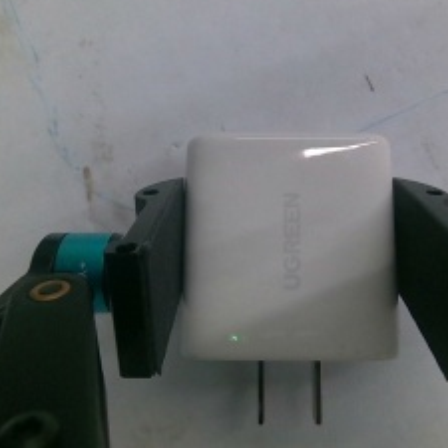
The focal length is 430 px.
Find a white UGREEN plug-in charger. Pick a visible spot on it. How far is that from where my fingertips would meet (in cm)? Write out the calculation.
Where the fingertips would meet: pixel (285, 237), depth ≈ 11.4 cm
White UGREEN plug-in charger: pixel (291, 253), depth ≈ 8.1 cm
Forward = object depth - fingertip depth = 8.1 - 11.4 = -3.3 cm
Right of the fingertips ≈ -0.2 cm
Down from the fingertips ≈ 0.1 cm
Total distance = √(forward² + right² + down²) = √((-3.3)² + (-0.2)² + 0.1²) = 3.3 cm
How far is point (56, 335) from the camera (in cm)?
5.9
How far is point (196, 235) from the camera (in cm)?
8.3
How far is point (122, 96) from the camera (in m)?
0.129
